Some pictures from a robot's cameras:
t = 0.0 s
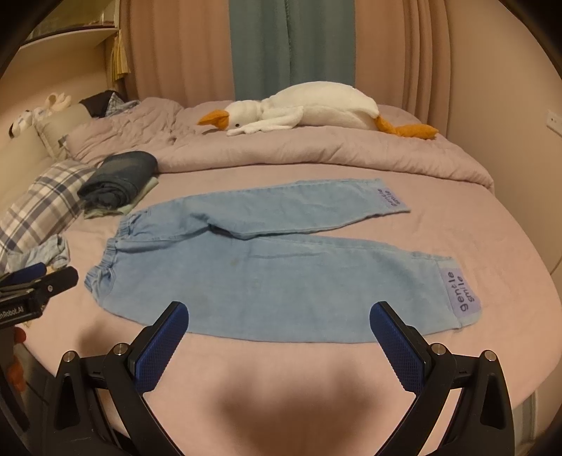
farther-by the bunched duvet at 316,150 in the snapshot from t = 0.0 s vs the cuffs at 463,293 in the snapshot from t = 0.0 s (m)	0.328
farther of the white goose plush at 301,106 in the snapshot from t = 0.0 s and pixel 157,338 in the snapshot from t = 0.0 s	white goose plush at 301,106 in the snapshot from t = 0.0 s
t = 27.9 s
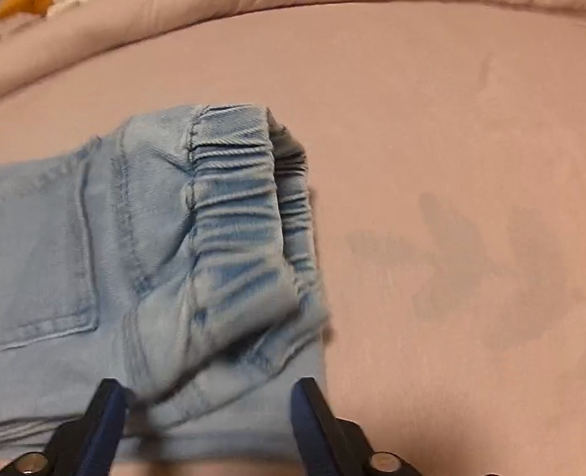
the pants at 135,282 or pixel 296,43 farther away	pixel 296,43
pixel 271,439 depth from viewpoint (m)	0.110
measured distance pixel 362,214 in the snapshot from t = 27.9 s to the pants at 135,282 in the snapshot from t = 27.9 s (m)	0.100
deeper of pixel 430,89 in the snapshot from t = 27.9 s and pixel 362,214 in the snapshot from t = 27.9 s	pixel 430,89 in the snapshot from t = 27.9 s
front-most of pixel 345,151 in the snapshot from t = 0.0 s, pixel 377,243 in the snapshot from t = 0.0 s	pixel 377,243 in the snapshot from t = 0.0 s
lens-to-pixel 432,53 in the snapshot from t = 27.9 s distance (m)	0.296
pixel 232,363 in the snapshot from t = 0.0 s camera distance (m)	0.216
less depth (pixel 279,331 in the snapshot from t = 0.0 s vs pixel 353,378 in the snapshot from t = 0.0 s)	pixel 353,378 in the snapshot from t = 0.0 s
